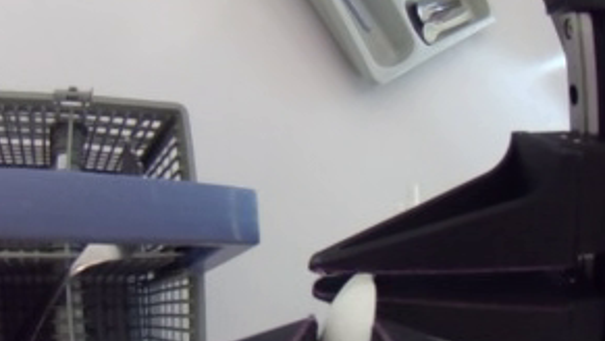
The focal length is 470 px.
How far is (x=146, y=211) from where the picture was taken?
0.115m

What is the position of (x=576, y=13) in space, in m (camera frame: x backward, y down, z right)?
(-0.113, -0.047, 0.077)

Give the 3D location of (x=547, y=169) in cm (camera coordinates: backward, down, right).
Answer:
(-11.0, -0.1, 6.3)

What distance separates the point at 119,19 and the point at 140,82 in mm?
59

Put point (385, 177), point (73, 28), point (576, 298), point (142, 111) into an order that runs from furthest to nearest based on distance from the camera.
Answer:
point (385, 177), point (73, 28), point (142, 111), point (576, 298)

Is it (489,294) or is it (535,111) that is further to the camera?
(535,111)

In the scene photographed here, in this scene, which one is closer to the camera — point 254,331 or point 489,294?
point 489,294

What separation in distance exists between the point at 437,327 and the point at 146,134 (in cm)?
18.8

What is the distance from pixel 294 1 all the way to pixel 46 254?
347mm

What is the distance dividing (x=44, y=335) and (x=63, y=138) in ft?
0.450

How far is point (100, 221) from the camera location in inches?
4.22

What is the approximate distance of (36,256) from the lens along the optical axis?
182 millimetres

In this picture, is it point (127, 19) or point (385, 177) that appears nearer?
point (127, 19)

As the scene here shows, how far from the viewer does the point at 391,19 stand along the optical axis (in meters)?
0.472

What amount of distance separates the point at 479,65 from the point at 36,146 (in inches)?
20.51

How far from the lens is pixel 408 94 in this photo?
49.0 centimetres

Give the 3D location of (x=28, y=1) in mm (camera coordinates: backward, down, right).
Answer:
(-314, -138, -220)

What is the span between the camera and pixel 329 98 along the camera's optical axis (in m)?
0.433

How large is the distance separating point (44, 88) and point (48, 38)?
0.043 m

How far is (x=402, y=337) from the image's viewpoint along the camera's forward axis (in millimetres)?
78

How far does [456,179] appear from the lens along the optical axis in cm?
49.3

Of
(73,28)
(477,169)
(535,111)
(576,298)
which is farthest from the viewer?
(535,111)

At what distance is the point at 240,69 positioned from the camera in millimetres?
393
